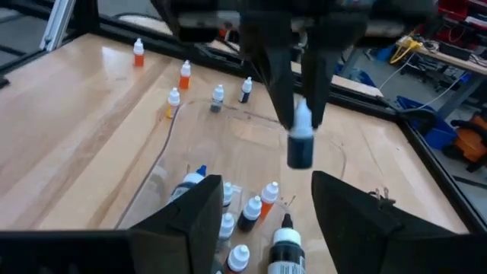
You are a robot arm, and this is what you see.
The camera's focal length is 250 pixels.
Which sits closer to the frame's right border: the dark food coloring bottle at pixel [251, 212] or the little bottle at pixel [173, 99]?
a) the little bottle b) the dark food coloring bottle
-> b
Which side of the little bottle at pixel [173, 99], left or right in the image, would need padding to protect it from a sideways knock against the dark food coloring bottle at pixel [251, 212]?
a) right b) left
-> a
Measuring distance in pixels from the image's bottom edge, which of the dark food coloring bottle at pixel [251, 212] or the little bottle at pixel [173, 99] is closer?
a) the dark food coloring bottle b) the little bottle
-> a
